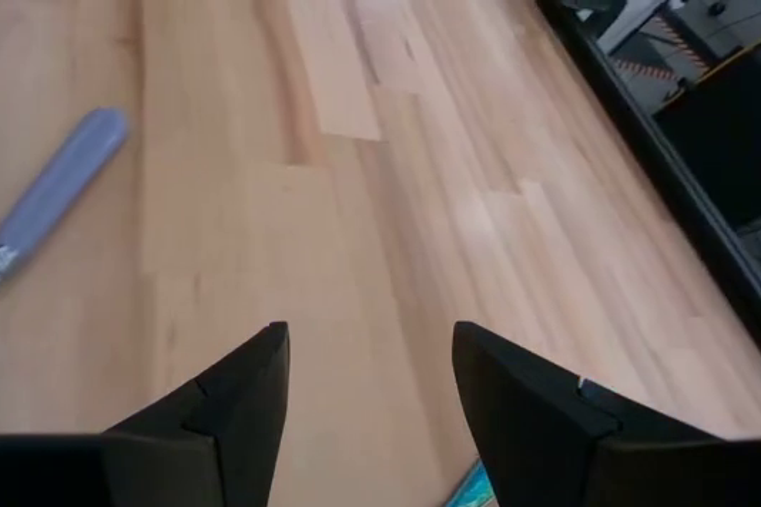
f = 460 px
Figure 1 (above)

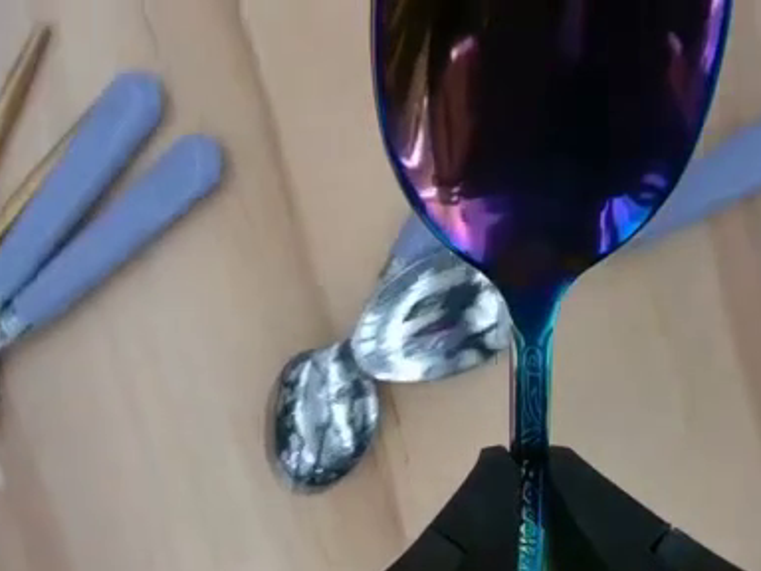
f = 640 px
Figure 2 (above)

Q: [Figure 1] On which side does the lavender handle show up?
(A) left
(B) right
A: A
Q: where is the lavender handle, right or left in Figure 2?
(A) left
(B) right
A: A
